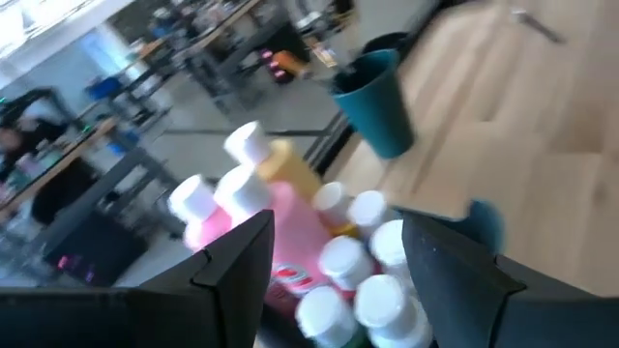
The distance from the camera to point (491, 315) is 6 cm.
Of point (399, 308) and point (114, 168), the more distant from the viewpoint is point (114, 168).
In this photo, of point (210, 32) and point (22, 130), the more distant one is point (210, 32).
Point (570, 254) is at a depth of 21 cm.
